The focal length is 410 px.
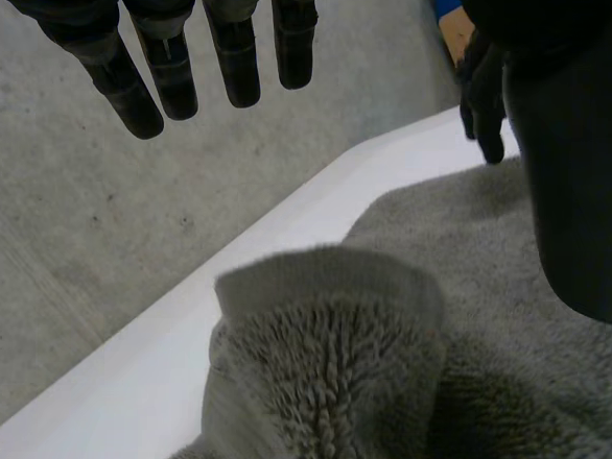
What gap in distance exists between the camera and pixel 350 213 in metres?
0.510

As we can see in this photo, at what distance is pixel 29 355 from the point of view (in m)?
0.519

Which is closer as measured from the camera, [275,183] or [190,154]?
[190,154]

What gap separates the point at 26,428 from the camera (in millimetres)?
450

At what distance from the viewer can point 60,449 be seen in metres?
0.371

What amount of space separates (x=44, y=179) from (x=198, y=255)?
0.803 ft

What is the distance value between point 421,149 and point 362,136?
1.349ft

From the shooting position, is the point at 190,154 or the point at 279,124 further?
the point at 279,124

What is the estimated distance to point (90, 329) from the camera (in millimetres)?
567

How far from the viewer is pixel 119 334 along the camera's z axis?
57.4 cm

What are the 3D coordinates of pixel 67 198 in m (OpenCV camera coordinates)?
(-0.333, -0.043, 0.569)

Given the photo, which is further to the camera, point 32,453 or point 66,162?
point 66,162

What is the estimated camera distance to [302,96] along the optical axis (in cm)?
87.0

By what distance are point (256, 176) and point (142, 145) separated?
21.1 cm

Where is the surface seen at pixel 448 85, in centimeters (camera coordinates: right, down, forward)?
(43.3, -43.9, 124.8)

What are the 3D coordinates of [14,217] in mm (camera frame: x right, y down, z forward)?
(-379, -16, 528)

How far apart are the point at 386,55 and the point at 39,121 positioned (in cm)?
82.8

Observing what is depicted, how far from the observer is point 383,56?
106.0 centimetres

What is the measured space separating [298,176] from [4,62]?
1.627 ft

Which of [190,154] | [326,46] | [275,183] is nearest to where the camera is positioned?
[190,154]

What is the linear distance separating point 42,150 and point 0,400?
0.324m

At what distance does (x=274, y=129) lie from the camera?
2.662 feet

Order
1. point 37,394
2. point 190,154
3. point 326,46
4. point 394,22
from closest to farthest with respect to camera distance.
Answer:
point 37,394, point 190,154, point 326,46, point 394,22
